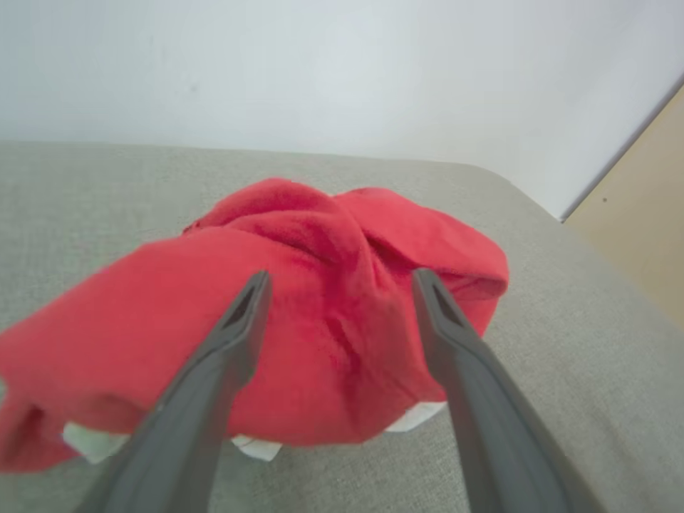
> The garment at <308, 320> is less than 230 millimetres from camera, true?
Yes
> Does the spot at pixel <627, 434> lie beyond 120 millimetres of the camera?
Yes
> Estimate how far from the lens the spot at pixel <258, 487> is. In mm, please. Roughly is fine. Say it as you would aloud.
One hundred forty-two millimetres
> How far into the scene is the spot at pixel <427, 438>, counting from the camera, in mm? Roughly is fine. Say it as you would aloud.
One hundred eighty-eight millimetres
